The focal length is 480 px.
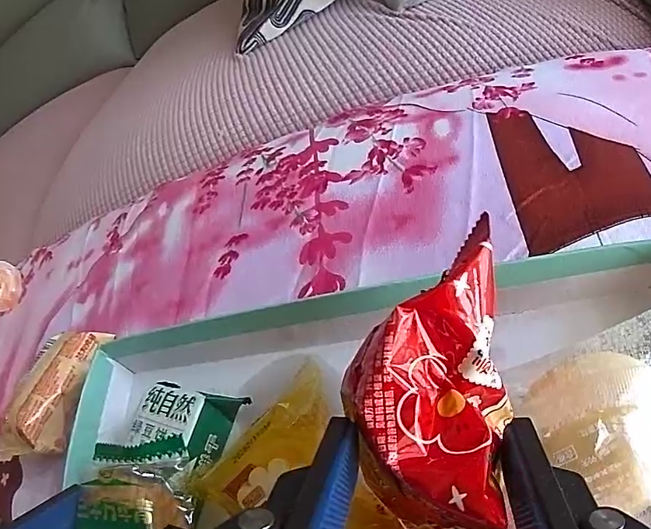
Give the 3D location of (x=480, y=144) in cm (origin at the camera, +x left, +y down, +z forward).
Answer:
(-8.8, -7.1, 26.2)

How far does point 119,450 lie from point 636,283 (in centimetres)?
22.4

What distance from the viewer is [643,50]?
272 millimetres

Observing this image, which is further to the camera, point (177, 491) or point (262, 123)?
point (262, 123)

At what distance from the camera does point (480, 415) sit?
3.81 inches

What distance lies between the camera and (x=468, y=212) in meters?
0.24

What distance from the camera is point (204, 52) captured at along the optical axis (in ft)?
1.72

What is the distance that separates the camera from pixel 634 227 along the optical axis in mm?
194

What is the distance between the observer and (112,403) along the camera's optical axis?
0.24m

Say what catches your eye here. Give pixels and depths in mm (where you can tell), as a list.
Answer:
- red snack bag (440,402): 100 mm
- clear-wrapped bun (619,426)

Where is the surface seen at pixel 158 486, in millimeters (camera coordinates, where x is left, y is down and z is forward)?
(66, 80, 158)

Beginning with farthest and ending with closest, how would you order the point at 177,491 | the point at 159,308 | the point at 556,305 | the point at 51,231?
the point at 51,231
the point at 159,308
the point at 556,305
the point at 177,491

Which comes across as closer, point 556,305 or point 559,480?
point 559,480

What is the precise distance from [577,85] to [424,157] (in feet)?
0.38

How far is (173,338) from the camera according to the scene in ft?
0.76

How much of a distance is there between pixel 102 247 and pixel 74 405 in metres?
0.15

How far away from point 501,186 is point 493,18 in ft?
0.70

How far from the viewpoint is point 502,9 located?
35.8 cm
